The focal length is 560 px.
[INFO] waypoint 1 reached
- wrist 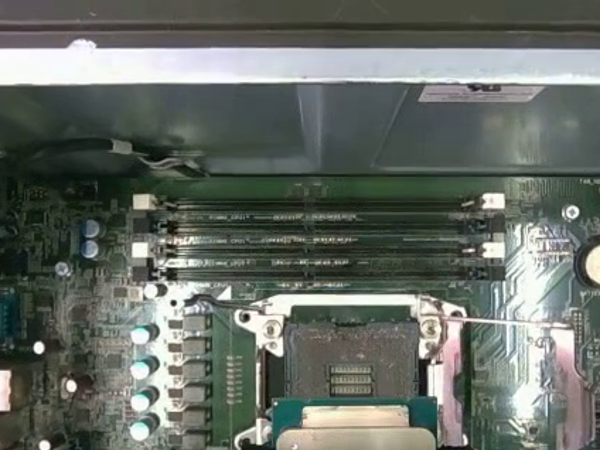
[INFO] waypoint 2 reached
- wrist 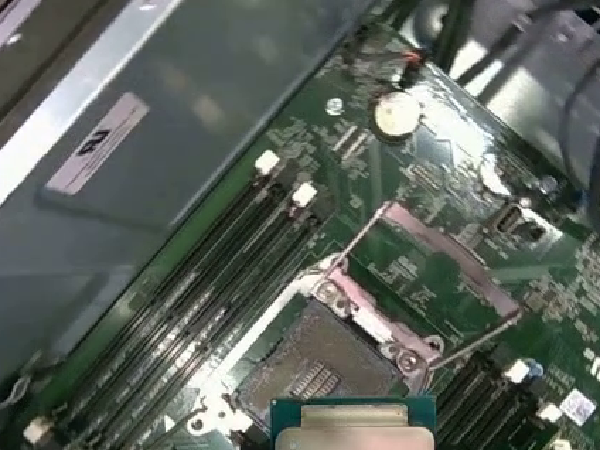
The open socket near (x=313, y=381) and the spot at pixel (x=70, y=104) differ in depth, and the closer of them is the spot at pixel (x=70, y=104).
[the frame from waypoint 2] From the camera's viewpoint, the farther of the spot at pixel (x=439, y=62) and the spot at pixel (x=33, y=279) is the spot at pixel (x=439, y=62).
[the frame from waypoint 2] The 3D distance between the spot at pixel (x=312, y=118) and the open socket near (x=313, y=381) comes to 11.7 centimetres.
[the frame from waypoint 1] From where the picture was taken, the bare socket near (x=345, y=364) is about 24.4 centimetres away.
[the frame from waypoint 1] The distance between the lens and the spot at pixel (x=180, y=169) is 25.0 centimetres.
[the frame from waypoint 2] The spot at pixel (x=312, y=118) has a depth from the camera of 25.4 centimetres.
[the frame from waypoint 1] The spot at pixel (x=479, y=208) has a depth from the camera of 24.0 centimetres.
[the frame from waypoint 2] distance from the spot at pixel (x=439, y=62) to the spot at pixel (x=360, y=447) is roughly 18.6 centimetres
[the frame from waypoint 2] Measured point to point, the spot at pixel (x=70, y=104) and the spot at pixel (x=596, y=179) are 18.6 centimetres apart.
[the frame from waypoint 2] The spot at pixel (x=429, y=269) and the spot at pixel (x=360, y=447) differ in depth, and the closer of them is the spot at pixel (x=360, y=447).
